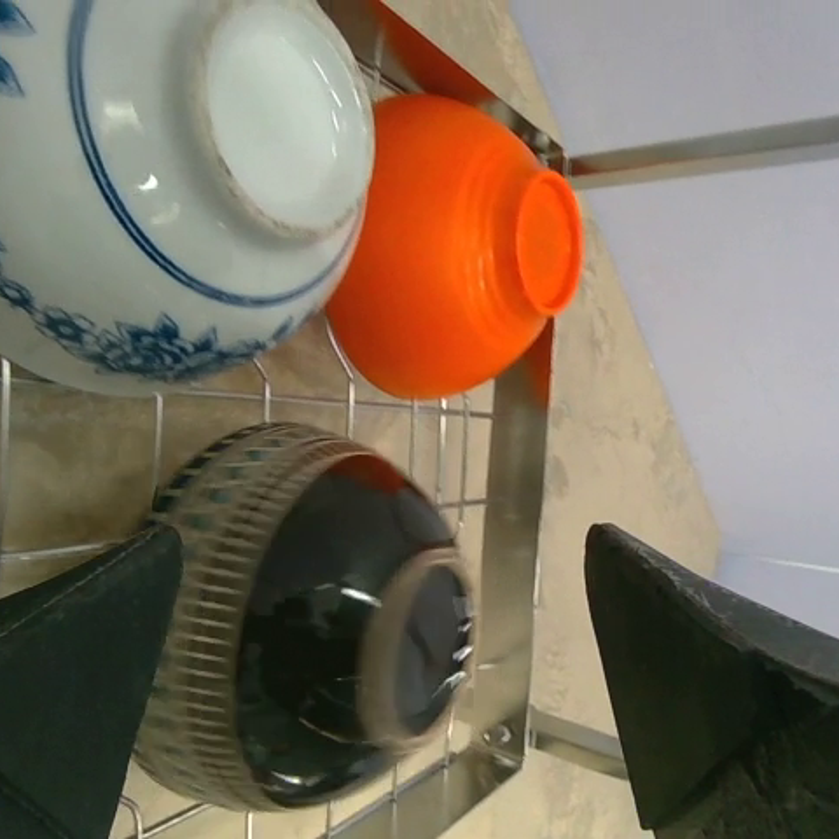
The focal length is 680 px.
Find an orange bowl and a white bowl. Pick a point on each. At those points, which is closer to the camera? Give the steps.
Orange bowl: pixel (467, 257), depth: about 21.1 cm
White bowl: pixel (121, 184), depth: about 12.0 cm
Compare the depths: 12.0 < 21.1
Closer to the camera: white bowl
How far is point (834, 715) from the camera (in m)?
0.06
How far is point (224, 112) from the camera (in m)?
0.12
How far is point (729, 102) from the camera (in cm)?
41.4
